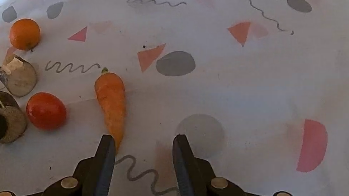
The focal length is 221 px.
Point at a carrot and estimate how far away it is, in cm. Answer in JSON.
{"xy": [111, 106], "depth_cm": 14.4}
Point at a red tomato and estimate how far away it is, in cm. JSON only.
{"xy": [46, 111], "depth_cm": 14.4}
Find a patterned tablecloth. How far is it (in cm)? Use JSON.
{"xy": [220, 32], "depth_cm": 18.4}
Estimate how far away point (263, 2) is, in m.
0.201
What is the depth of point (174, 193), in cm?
10.9
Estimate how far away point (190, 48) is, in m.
0.179
